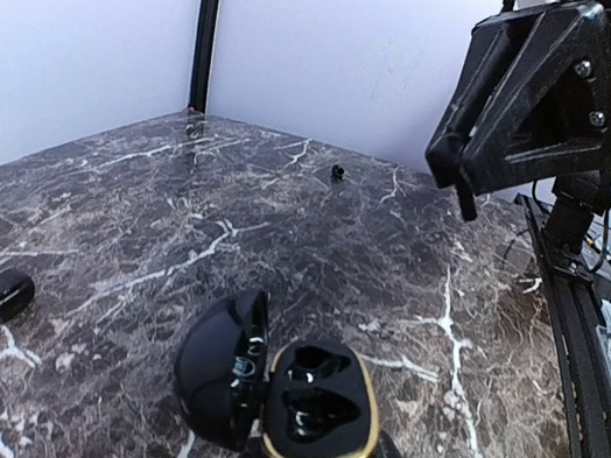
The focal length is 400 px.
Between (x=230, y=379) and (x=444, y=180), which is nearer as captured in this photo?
(x=230, y=379)

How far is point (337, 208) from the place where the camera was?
1.597 feet

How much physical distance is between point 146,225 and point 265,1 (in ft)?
1.988

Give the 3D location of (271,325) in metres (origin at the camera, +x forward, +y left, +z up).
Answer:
(0.285, 0.025, -0.070)

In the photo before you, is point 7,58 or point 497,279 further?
point 7,58

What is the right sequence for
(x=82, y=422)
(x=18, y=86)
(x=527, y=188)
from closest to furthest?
(x=82, y=422), (x=18, y=86), (x=527, y=188)

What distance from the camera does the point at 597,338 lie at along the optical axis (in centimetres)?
31.9

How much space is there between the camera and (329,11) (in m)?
0.708

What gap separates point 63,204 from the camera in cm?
38.5

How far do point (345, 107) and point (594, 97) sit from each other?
68.0 centimetres

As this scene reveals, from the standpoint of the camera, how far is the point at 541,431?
0.219 metres

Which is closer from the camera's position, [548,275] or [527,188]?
[548,275]

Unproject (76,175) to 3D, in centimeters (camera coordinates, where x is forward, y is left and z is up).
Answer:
(45.3, 29.3, 7.0)

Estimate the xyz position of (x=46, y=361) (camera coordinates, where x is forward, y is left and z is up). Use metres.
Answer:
(0.210, 0.167, -0.084)

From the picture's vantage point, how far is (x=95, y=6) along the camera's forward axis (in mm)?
531

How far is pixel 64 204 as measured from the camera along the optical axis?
1.265 ft

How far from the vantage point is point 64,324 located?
241 mm

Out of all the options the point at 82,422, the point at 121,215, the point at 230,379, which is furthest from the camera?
the point at 121,215

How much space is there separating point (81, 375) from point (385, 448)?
20.7 centimetres

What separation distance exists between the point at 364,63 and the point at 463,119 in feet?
2.157

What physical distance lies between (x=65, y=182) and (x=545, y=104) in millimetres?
491

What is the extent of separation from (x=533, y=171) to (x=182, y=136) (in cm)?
60.8

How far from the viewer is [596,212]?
425 mm
